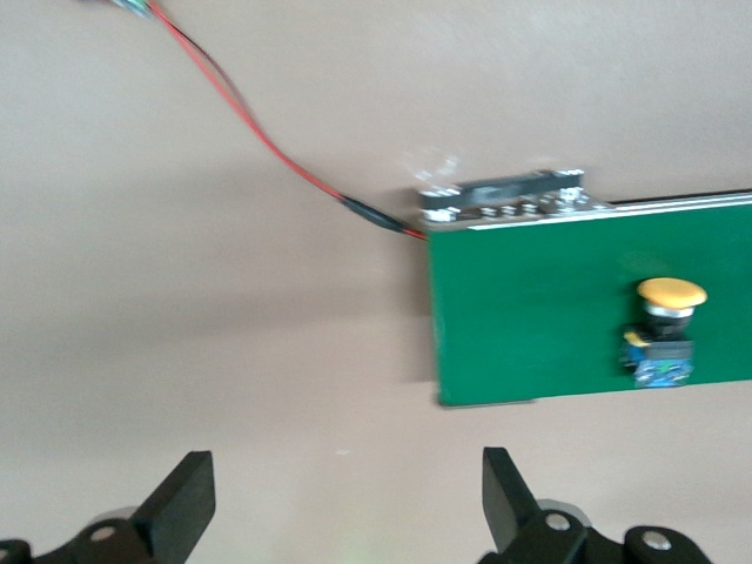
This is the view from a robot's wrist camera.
- How far does the arm still need to advance before the fingertips are even with the yellow button at column 664, row 293?
A: 6.3 inches
B: 4.2 inches
- A: 6.3 inches
- lateral/vertical alignment correction for the yellow button at column 664, row 293
A: 8.3 inches to the left; 1.7 inches down
B: 8.3 inches to the left; 1.7 inches up
C: 8.3 inches to the right; 1.7 inches down
D: 8.3 inches to the right; 1.7 inches up
- D: 8.3 inches to the right; 1.7 inches up
